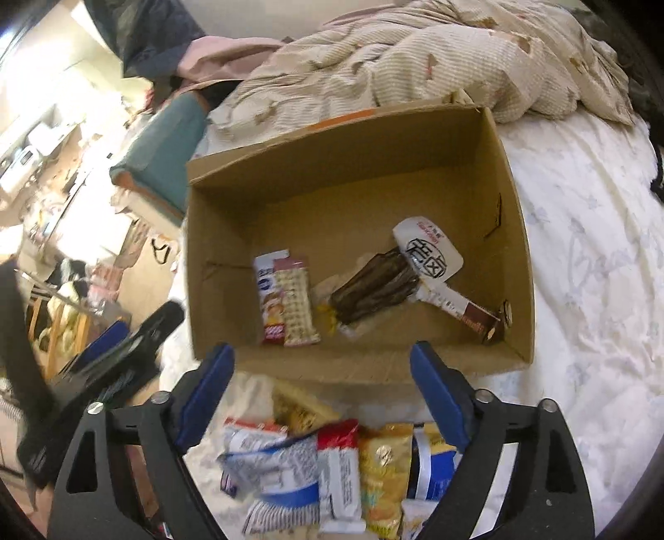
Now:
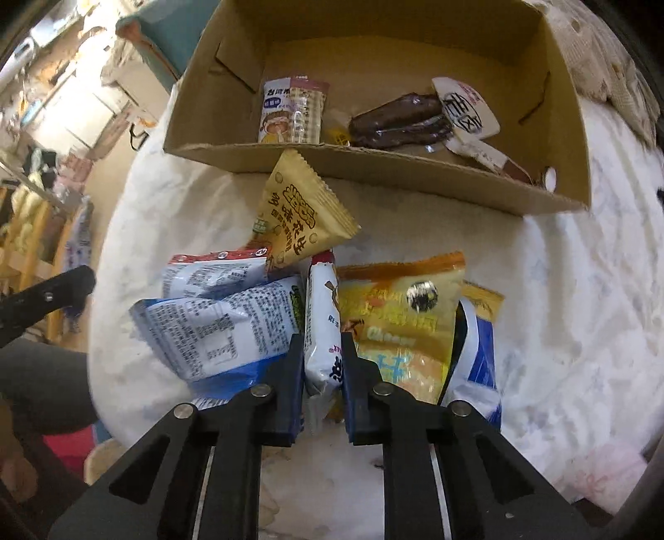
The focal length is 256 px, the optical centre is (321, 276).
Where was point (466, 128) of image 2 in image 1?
[431, 274]
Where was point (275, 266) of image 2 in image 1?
[293, 438]
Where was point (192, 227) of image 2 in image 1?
[232, 390]
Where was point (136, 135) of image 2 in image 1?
[158, 248]
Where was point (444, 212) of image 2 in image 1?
hidden
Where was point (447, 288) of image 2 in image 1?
[399, 449]
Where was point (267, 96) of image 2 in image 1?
[259, 277]
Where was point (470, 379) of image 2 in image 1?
[427, 498]
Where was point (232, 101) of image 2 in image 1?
[233, 290]
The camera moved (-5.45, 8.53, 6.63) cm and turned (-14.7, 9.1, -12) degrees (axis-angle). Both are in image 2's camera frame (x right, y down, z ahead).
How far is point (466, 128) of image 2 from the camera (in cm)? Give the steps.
Same point in image 1: (431, 274)
Lens distortion: too large to triangulate
Estimated depth ≈ 16.9 cm
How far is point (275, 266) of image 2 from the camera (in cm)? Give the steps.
Same point in image 1: (293, 438)
Lens distortion: too large to triangulate
Estimated depth ≈ 14.6 cm
